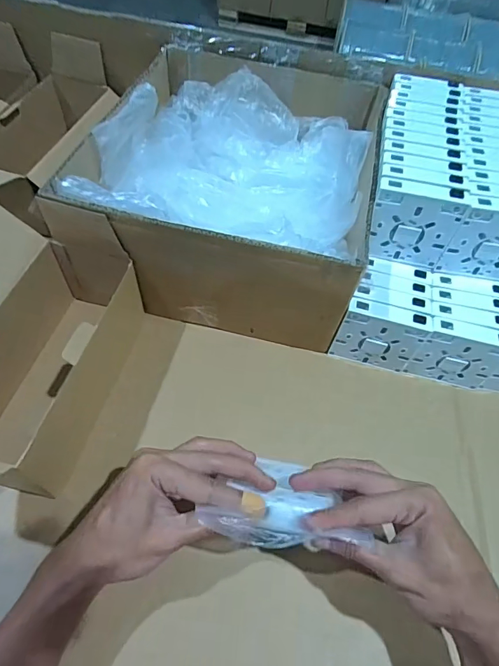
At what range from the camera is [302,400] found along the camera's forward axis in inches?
18.91

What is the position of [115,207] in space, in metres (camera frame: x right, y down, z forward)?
(-0.121, -0.114, 0.377)

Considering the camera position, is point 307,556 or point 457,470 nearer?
point 307,556

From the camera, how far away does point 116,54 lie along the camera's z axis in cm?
57.1

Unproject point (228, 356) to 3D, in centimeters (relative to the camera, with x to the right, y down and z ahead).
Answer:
(-2.4, 2.7, 48.9)

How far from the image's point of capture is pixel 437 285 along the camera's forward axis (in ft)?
1.476

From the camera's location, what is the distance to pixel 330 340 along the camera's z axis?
1.547 feet

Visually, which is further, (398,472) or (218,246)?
(398,472)

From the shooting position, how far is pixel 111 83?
59.2 centimetres

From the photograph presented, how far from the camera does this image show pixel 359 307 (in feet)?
1.394

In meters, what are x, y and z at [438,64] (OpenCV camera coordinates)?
(0.922, -1.306, 2.026)

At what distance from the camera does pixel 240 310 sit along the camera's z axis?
464mm

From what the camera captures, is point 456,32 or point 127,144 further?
point 456,32

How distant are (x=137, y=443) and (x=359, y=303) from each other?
26.4 centimetres

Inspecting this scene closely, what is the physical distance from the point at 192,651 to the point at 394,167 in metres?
0.459

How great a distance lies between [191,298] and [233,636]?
0.312 meters

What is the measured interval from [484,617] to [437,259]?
32.5 centimetres

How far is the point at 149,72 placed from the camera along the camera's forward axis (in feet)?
1.746

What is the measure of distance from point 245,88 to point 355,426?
0.442m

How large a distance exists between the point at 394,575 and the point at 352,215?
0.349m

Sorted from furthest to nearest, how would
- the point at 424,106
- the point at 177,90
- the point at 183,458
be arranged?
the point at 177,90 → the point at 424,106 → the point at 183,458

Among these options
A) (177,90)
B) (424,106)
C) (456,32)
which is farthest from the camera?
(456,32)

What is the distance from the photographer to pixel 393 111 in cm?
47.5
